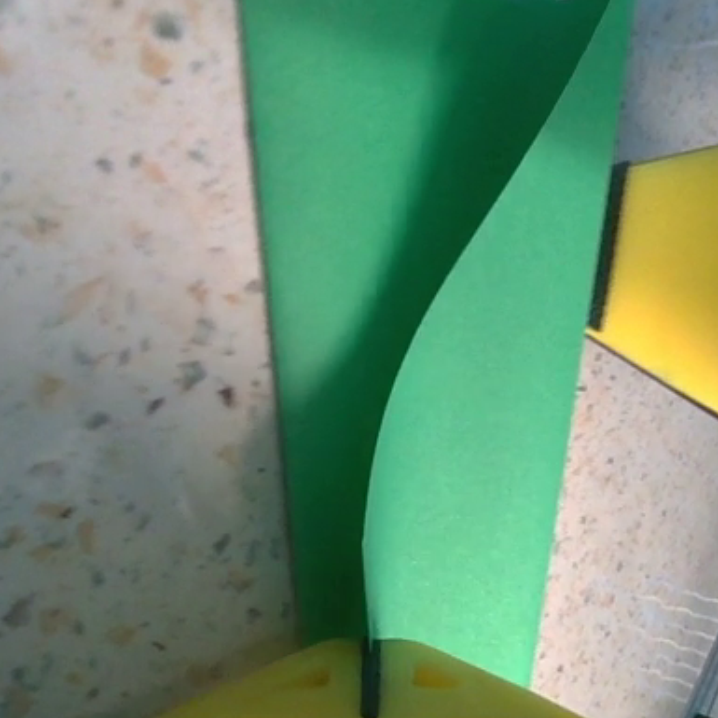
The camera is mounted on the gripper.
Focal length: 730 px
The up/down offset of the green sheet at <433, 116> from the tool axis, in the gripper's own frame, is 6 cm up.
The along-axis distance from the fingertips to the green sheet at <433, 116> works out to 3 cm.
